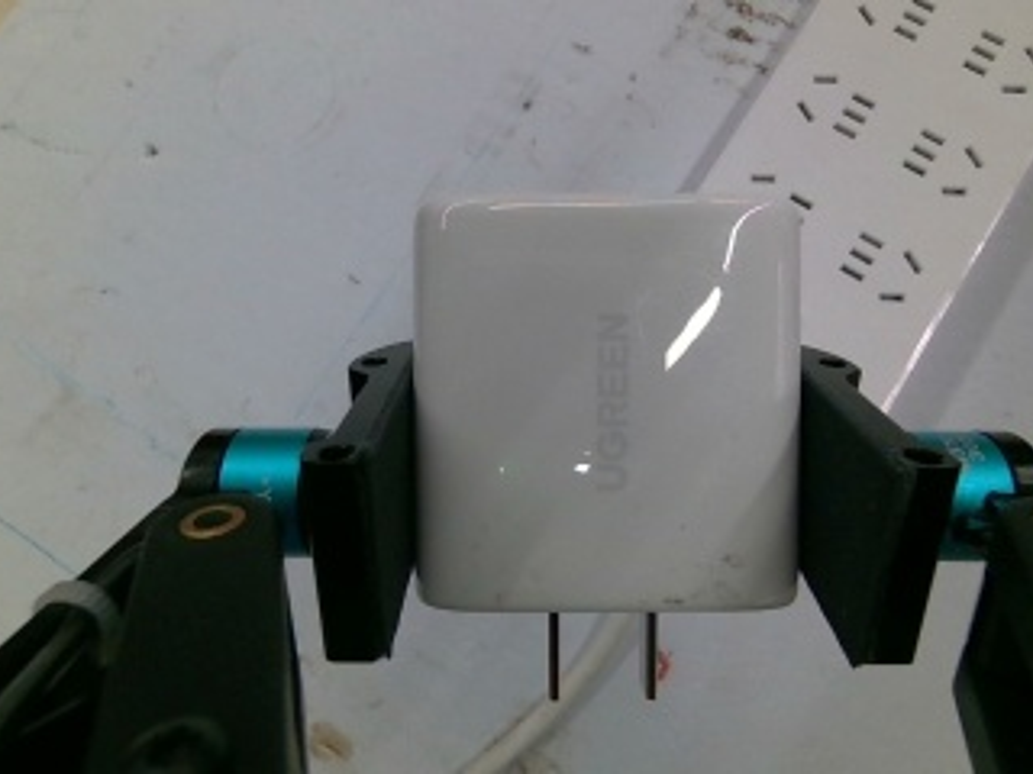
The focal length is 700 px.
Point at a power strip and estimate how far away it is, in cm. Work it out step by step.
Location: (895, 127)
Edge pixels: (792, 51), (1010, 208)
Size in pixels = sqrt((1010 - 792)^2 + (208 - 51)^2) = 269 px
True size: about 8.7 cm
Depth = focal length * true size / size in pixels = 700 * 8.7 / 269 = 22.6 cm
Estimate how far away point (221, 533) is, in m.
0.07
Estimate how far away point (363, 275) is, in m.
0.26
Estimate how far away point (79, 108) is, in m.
0.28
